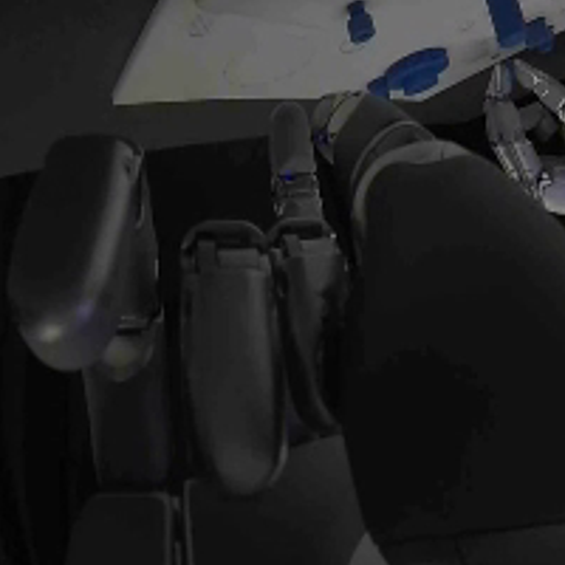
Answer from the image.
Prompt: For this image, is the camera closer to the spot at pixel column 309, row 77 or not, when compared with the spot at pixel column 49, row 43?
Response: no

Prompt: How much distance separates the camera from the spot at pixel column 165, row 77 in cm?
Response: 20.0 centimetres

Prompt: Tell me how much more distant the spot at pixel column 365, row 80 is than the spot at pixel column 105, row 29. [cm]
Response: 15.6 centimetres

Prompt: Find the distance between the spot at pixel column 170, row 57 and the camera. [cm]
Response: 18.2 centimetres

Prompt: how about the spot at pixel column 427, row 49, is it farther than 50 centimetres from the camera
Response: no

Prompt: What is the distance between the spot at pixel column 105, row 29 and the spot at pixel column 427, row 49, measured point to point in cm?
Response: 24.1 centimetres

